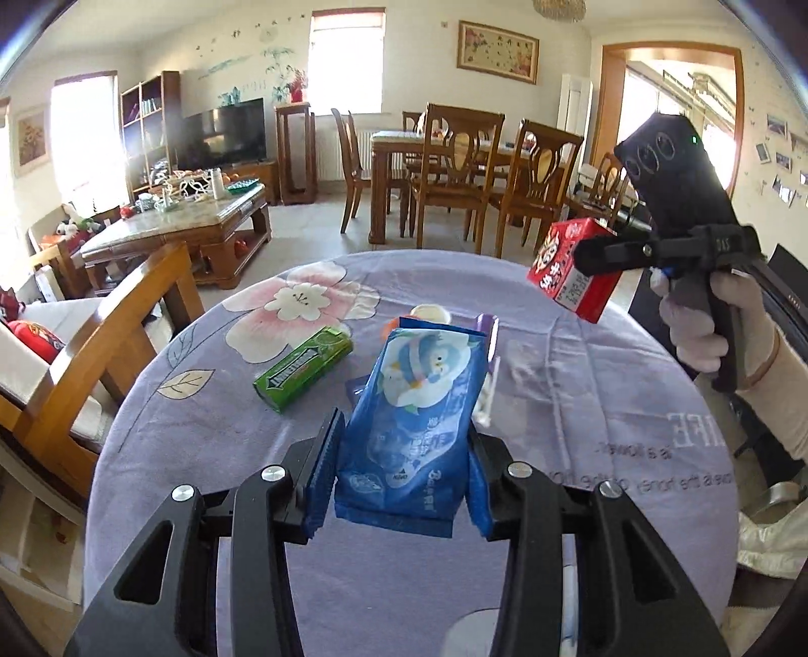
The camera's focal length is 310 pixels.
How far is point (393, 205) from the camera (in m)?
2.653
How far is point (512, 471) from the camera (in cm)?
7.3
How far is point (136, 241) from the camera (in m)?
1.348
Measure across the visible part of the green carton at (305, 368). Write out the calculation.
Physical span ≈ 2.8 cm
Endpoints: (291, 351), (316, 380)
Apparent span = √((316 - 291)² + (380 - 351)²) = 38 px
